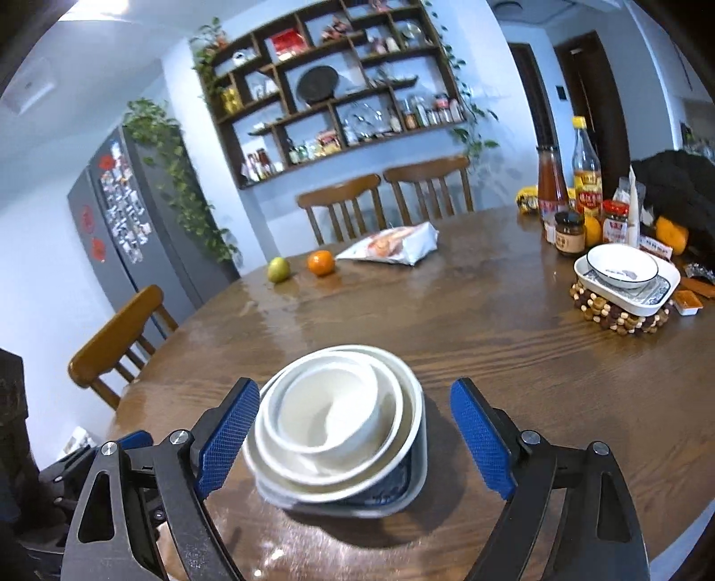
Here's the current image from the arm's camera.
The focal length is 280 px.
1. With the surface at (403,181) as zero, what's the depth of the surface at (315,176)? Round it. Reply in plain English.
The front-to-back separation from the surface at (403,181) back to the surface at (315,176) is 7 in.
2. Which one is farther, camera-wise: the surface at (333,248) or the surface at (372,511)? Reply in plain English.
In terms of distance to the camera, between the surface at (333,248) and the surface at (372,511) the larger belongs to the surface at (333,248).
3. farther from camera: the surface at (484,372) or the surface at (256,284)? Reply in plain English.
For the surface at (484,372) versus the surface at (256,284), the deeper object is the surface at (256,284).
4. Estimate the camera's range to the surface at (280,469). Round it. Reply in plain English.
Measured from the camera, the surface at (280,469) is 6 in away.
